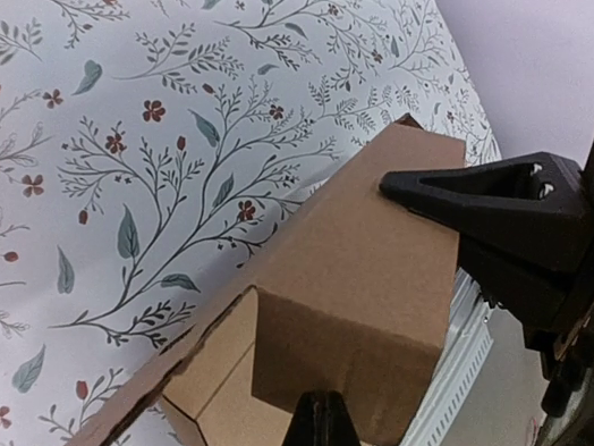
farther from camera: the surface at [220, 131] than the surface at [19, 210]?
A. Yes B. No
A.
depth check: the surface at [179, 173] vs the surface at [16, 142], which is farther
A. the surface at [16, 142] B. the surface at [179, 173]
B.
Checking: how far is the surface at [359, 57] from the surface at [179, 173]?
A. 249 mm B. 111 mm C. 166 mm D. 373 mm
A.
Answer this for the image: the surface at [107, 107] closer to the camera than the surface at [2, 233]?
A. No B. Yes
A.
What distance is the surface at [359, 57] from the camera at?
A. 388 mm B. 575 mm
A.
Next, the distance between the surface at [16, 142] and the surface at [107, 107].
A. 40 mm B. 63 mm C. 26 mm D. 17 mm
B.
